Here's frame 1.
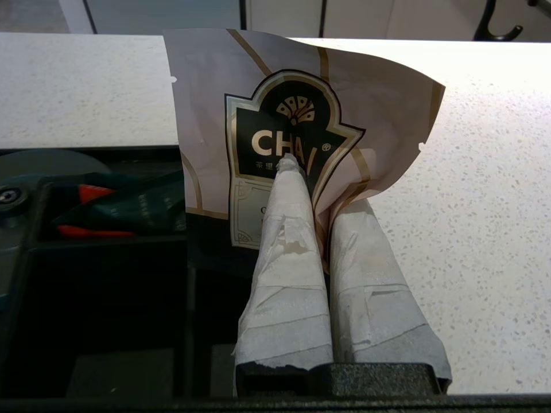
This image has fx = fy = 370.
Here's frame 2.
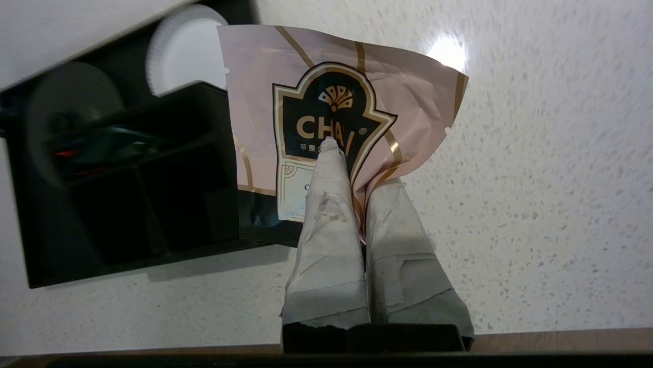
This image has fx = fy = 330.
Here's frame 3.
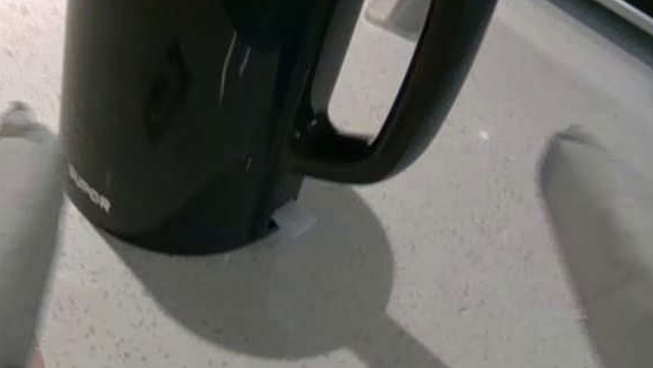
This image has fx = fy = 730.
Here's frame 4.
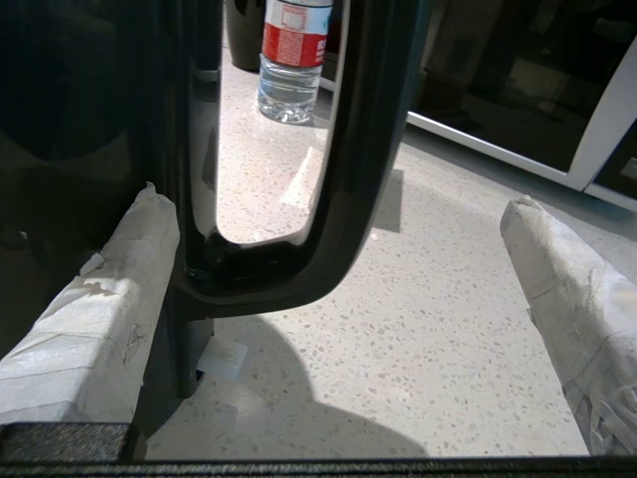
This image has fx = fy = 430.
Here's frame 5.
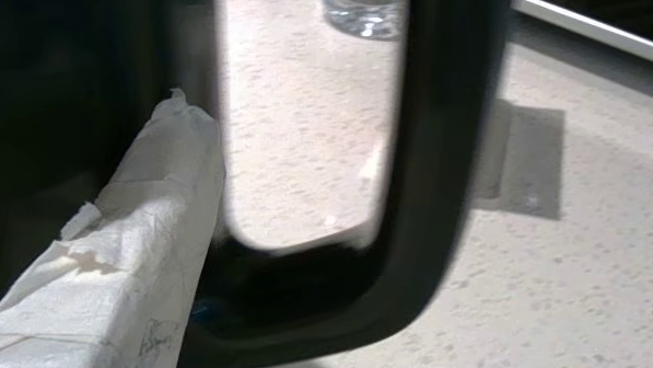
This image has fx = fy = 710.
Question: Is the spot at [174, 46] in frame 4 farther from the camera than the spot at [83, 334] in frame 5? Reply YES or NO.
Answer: YES

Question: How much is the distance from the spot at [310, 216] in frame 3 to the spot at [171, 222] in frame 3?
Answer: approx. 9.7 centimetres

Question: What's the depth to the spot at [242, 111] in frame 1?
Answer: approx. 11.4 centimetres

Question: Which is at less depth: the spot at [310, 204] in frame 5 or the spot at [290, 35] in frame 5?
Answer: the spot at [310, 204] in frame 5

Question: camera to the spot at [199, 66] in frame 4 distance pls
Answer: approx. 10.6 centimetres

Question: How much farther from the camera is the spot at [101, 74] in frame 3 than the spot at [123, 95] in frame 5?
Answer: 21.1 centimetres

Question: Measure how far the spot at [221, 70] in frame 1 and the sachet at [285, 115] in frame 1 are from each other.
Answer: approx. 2.3 centimetres

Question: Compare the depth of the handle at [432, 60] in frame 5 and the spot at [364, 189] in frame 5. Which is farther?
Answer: the spot at [364, 189] in frame 5

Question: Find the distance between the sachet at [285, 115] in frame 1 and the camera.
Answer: approx. 11.1 centimetres

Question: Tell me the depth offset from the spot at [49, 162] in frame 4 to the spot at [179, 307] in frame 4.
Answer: approx. 4.6 centimetres

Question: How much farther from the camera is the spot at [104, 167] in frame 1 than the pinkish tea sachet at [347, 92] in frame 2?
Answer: 21.0 centimetres

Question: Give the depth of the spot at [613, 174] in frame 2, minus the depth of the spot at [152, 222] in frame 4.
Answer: 11.0 centimetres

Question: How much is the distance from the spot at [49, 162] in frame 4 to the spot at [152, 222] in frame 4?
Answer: approx. 2.7 centimetres

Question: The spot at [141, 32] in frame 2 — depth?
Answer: approx. 32.0 centimetres

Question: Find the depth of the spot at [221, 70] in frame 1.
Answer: approx. 11.0 centimetres

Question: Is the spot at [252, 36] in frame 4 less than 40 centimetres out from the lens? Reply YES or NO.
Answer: NO

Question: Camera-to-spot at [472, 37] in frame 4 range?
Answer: approx. 38.0 centimetres

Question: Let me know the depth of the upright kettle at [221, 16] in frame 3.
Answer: approx. 29.5 centimetres

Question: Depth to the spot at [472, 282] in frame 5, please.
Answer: approx. 29.2 centimetres

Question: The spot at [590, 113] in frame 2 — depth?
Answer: approx. 21.7 centimetres

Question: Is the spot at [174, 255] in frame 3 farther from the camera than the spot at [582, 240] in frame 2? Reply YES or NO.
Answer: YES

